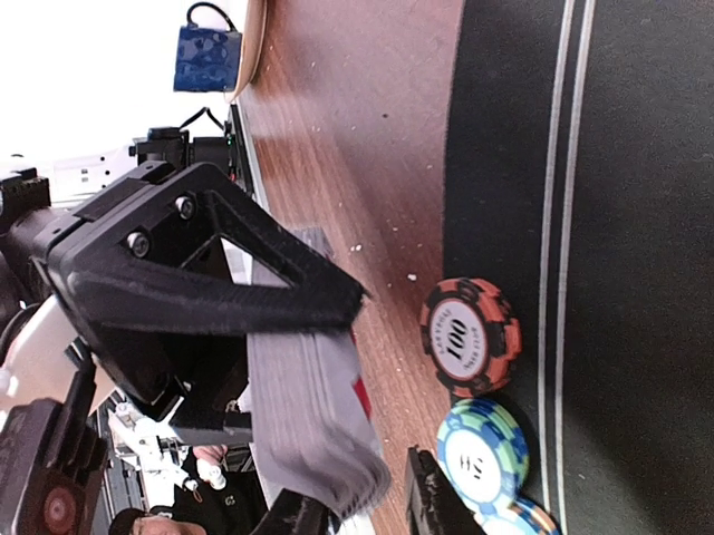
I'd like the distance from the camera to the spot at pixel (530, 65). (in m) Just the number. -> 0.092
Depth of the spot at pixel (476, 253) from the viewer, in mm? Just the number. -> 122
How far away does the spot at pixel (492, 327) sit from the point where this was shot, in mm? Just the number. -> 105
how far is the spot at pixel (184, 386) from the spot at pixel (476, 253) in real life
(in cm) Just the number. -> 12.9
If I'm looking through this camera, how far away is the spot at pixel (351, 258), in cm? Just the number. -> 21.2
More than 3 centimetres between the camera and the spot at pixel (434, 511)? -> yep
